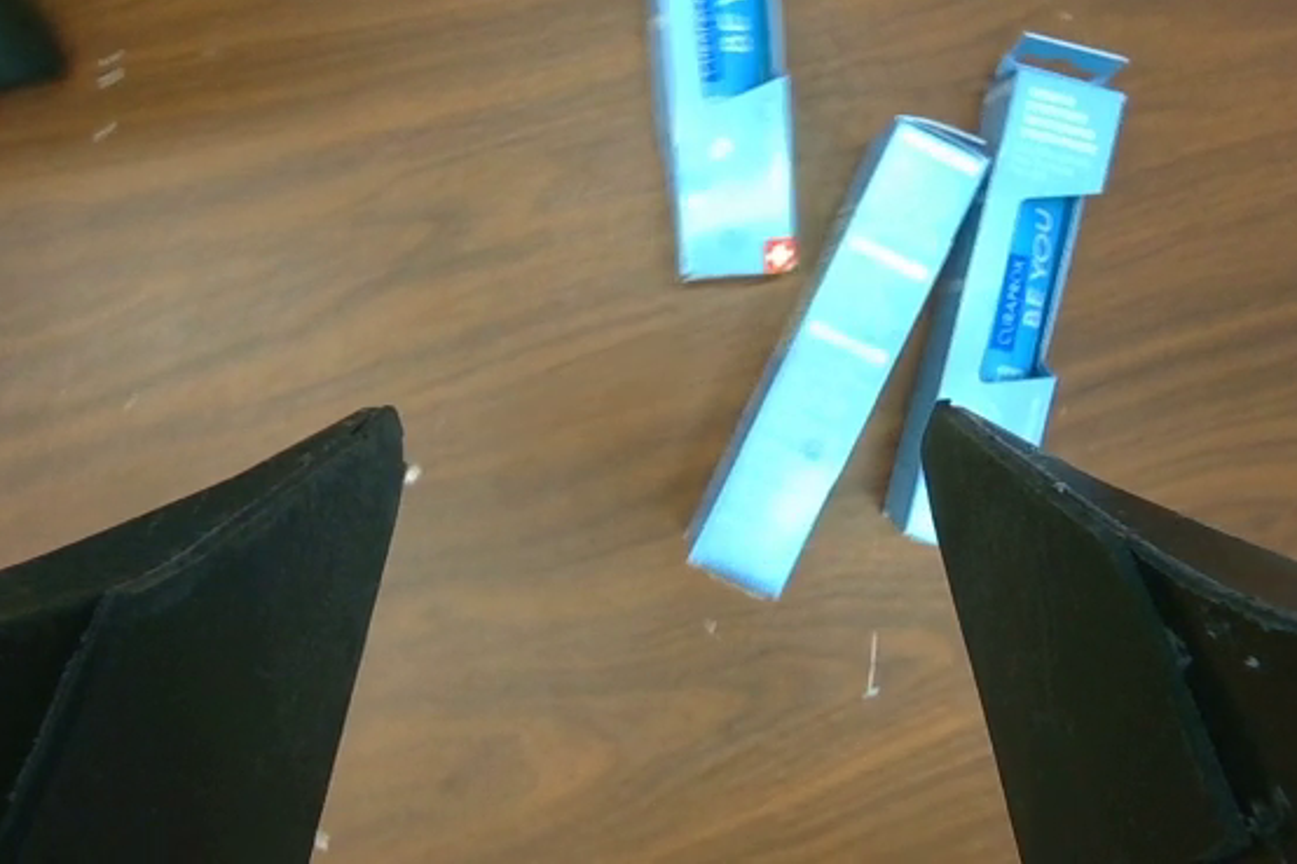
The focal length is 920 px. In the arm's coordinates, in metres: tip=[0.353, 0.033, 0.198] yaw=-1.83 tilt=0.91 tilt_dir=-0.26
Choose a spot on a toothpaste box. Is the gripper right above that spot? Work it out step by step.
Toothpaste box: at (722, 80)
Spot straight below the gripper: (667, 384)
Error right in the image ≈ 0.018 m
Error up in the image ≈ 0.100 m
Image right, in the arm's axes = (cos(yaw), sin(yaw)) = (cos(-1.83), sin(-1.83)) = (-0.256, -0.967)
Image up, in the arm's axes = (-sin(yaw), cos(yaw)) = (0.967, -0.256)
Move = error right · image right + error up · image up = 0.018 · (-0.256, -0.967) + 0.100 · (0.967, -0.256) = (0.092, -0.043) m
Target = tip + move = (0.353, 0.033) + (0.092, -0.043) = (0.445, -0.010) m
Distance to move = √(0.092² + (-0.043)²) = 0.102 m
Lined up (within 0.02 m)? 0.102 ≥ 0.02, so no
